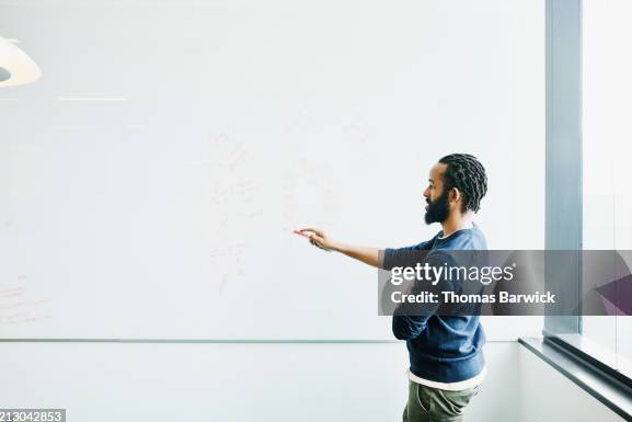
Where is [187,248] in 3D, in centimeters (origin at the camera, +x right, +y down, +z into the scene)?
(-52, 15, 167)

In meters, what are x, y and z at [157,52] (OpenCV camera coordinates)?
(-0.64, -0.64, 1.66)

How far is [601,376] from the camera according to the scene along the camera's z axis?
131cm

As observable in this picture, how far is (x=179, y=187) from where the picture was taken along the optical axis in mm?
1661

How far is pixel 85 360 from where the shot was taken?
5.61 ft

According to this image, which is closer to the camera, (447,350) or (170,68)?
(447,350)

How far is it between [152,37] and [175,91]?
0.78 feet

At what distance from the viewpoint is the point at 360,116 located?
1.63 meters

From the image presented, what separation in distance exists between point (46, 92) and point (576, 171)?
7.05 ft

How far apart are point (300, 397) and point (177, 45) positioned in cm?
151

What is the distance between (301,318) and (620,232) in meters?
1.18

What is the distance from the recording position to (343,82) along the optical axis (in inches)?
64.2

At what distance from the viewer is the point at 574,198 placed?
5.22ft

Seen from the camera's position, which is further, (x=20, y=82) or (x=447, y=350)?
(x=20, y=82)

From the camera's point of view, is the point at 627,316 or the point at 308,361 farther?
the point at 308,361

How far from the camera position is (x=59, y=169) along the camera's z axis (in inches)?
66.2

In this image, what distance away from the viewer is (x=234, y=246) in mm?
1658

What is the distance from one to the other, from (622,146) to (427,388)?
3.38 ft

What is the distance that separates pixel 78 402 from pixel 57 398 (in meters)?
0.09

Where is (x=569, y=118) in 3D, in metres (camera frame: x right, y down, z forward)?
(0.99, -0.36, 1.60)

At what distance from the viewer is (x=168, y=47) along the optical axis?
165cm
